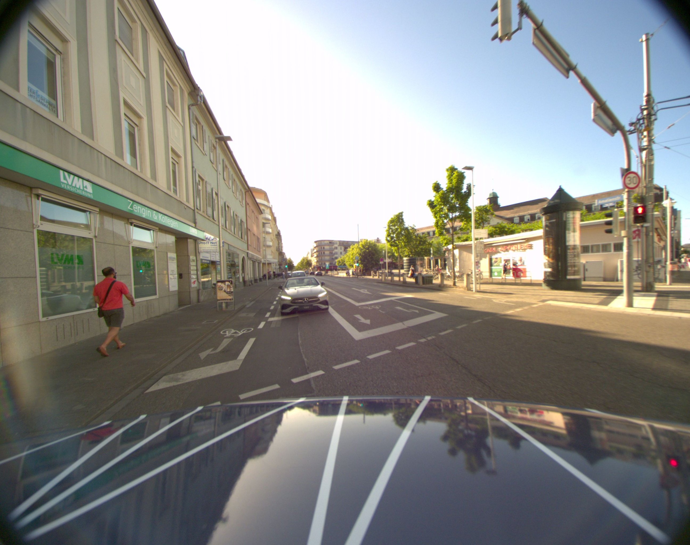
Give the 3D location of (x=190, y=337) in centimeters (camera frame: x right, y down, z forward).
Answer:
(-417, 166, 648)

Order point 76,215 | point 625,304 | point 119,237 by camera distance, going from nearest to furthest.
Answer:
point 76,215 → point 119,237 → point 625,304

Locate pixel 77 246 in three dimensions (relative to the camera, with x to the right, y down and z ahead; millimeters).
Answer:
(-6659, -717, 6012)

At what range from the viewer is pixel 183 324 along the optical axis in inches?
320

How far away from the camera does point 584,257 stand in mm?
16537

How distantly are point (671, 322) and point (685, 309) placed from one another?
2.38 m

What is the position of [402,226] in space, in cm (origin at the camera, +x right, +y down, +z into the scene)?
(584, -508, 2514)

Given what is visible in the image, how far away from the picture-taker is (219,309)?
10948mm

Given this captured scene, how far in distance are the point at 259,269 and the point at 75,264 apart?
3173 centimetres

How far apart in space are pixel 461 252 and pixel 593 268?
41.6ft

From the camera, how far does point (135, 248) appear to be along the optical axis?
7810mm

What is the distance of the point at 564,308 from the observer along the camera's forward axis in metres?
8.53

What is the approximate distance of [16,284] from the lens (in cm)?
440

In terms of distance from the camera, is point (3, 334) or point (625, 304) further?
point (625, 304)

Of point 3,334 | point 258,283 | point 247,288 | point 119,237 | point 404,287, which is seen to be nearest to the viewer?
point 3,334

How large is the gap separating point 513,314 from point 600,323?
1.83m

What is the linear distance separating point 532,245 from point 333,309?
64.0 ft

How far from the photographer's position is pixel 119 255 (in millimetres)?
7036

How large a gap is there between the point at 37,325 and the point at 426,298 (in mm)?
12255

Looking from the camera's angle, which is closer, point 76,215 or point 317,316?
point 76,215

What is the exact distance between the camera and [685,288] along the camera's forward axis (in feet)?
34.8

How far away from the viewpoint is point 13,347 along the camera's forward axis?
431cm

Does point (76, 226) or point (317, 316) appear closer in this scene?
point (76, 226)
